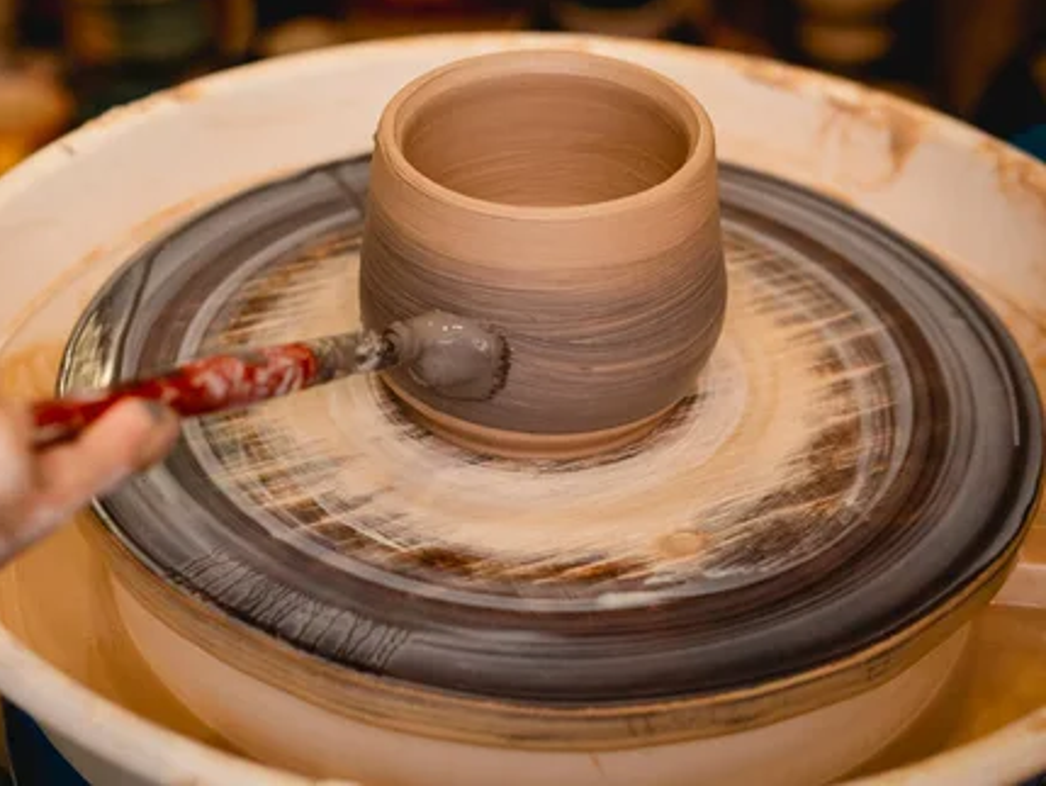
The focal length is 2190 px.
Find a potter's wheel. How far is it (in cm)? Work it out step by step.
Pixel: (602, 546)
Opposite edges: (62, 385), (1032, 473)
Span in the image = sqrt((1032 - 62)^2 + (473 - 385)^2) = 974 px
Real span ≈ 27.0 cm
Distance from the camera = focal length * real span / span in the image = 2190 * 27.0 / 974 = 60.7 cm
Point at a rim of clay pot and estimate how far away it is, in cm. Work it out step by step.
Pixel: (558, 69)
Opposite edges: (378, 122), (713, 127)
Span in the image = sqrt((713 - 378)^2 + (127 - 122)^2) = 335 px
Real span ≈ 9.7 cm
Distance from the camera = focal length * real span / span in the image = 2190 * 9.7 / 335 = 63.4 cm
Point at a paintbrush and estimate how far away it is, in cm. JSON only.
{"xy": [188, 395], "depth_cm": 52.8}
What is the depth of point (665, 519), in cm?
59.7
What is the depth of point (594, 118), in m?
0.656
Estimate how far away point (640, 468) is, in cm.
61.6
